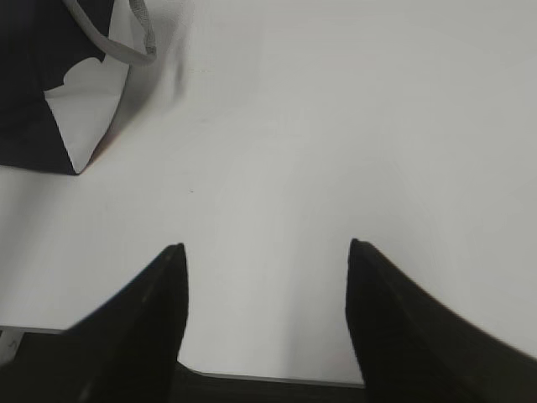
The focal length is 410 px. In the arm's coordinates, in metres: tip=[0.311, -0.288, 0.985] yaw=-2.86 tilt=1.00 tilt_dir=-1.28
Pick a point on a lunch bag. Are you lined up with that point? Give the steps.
Lunch bag: at (50, 93)
Spot straight below the gripper: (265, 381)
Error right in the picture: about -0.189 m
Error up in the picture: about 0.229 m
Picture right, in the arm's axes = (cos(yaw), sin(yaw)) = (cos(-2.86), sin(-2.86)) = (-0.961, -0.278)
Picture up, in the arm's axes = (-sin(yaw), cos(yaw)) = (0.278, -0.961)
Move = error right * picture right + error up * picture up = -0.189 * (-0.961, -0.278) + 0.229 * (0.278, -0.961) = (0.245, -0.168) m
New position = tip + move = (0.311, -0.288) + (0.245, -0.168) = (0.556, -0.456) m
Distance to move = sqrt(0.245^2 + (-0.168)^2) = 0.297 m
Lined up (within 0.02 m)? 0.297 >= 0.02, so no
